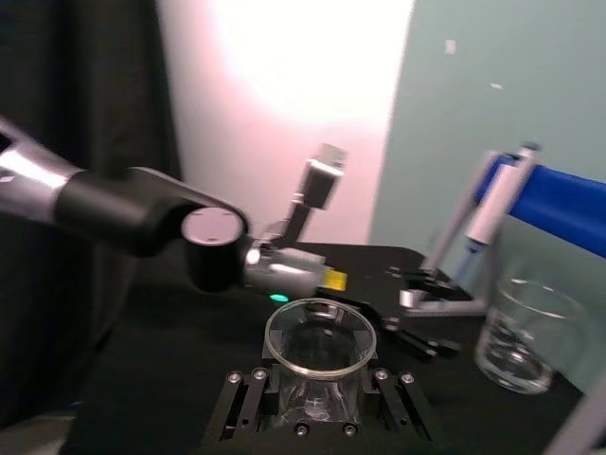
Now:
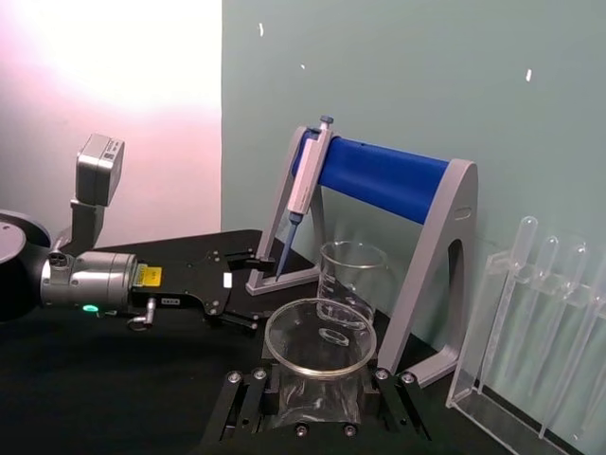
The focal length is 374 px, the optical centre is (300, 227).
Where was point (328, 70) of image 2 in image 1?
[529, 92]
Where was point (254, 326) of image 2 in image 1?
[430, 352]
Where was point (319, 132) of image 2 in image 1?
[519, 158]
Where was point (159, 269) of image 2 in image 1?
[344, 275]
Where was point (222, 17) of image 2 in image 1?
[407, 35]
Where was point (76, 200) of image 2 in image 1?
[300, 200]
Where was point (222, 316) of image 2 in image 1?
[399, 333]
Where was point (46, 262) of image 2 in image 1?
[253, 249]
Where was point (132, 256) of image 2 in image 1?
[322, 258]
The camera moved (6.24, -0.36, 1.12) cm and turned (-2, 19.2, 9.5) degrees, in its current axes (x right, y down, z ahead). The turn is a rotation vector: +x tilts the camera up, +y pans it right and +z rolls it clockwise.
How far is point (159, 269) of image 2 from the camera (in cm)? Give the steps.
In image 1: (344, 275)
Lens distortion: small
Corrected for the turn = (344, 275) rotated by (2, -19.2, -9.5) degrees = (224, 265)
Shift in x = 224 - 159 = 65 px
Pixels from centre = 224 - 300 = -76 px
Depth = (focal length · move right - pixels from centre · move ahead) / shift = (374 · 6.24 - (-76) · 1.12) / 65 = (2333.76 - (-85.12)) / 65 = 2418.88 / 65 = 37.2 cm
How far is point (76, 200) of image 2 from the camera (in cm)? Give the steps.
In image 1: (300, 200)
Lens distortion: small
Corrected for the turn = (300, 200) rotated by (2, -19.2, -9.5) degrees = (164, 196)
Shift in x = 164 - 76 = 88 px
Pixels from centre = 164 - 300 = -136 px
Depth = (focal length · move right - pixels from centre · move ahead) / shift = (374 · 6.24 - (-136) · 1.12) / 88 = (2333.76 - (-152.32)) / 88 = 2486.08 / 88 = 28.3 cm
